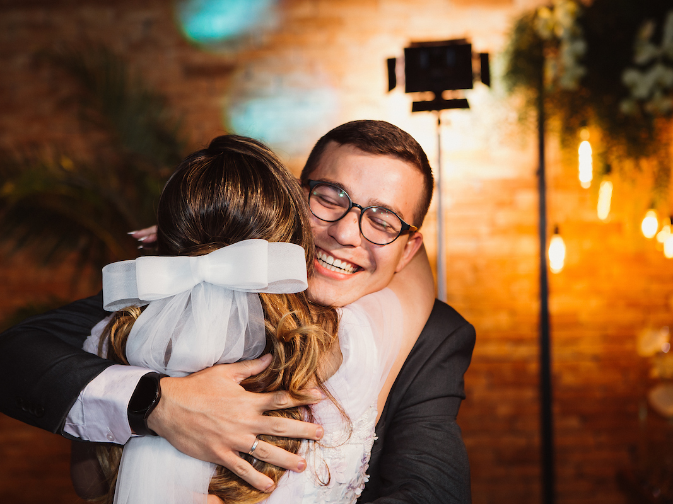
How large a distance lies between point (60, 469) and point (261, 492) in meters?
3.19

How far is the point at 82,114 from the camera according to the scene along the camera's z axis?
3040 millimetres

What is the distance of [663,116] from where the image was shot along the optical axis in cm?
276

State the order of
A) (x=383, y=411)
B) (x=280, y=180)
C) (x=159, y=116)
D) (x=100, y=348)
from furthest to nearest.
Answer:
1. (x=159, y=116)
2. (x=383, y=411)
3. (x=100, y=348)
4. (x=280, y=180)

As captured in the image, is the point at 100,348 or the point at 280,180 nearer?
the point at 280,180

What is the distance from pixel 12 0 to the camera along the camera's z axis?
134 inches

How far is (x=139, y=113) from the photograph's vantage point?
114 inches

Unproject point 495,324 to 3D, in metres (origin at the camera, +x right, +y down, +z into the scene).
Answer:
(1.07, 0.49, 3.28)

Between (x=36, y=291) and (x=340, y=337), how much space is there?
3178mm

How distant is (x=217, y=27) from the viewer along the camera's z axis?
3342mm

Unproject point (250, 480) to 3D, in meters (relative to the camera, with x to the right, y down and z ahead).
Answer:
(-0.16, 0.44, 0.94)

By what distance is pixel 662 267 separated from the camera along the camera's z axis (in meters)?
3.23

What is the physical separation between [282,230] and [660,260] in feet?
10.6

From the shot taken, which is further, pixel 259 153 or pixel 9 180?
pixel 9 180

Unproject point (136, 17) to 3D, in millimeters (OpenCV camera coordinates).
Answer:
(-1358, -1593, 3373)

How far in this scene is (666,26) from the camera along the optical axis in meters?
2.52

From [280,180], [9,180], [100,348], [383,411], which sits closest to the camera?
[280,180]

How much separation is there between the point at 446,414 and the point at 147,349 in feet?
2.65

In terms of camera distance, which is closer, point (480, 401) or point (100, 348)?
point (100, 348)

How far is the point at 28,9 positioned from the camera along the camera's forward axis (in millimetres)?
3388

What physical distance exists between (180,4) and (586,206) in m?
3.05

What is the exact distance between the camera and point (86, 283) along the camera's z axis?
341cm

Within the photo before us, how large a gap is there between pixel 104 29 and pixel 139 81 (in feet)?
2.04
